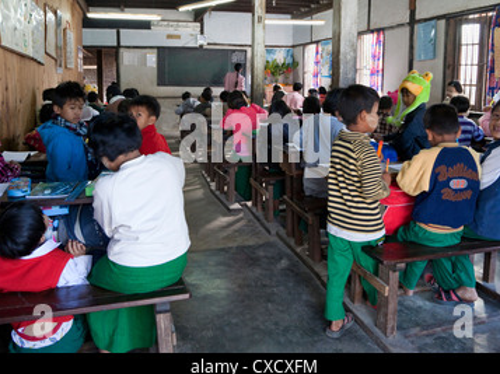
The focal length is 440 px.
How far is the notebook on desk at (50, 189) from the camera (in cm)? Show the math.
Endpoints: (32, 188), (79, 187)
Real size ≈ 24.1 cm
Size in the image = √((79 − 32)² + (188 − 187)²) = 47 px
Distance = focal length × real size / size in the image = 440 × 24.1 / 47 = 225.6 cm
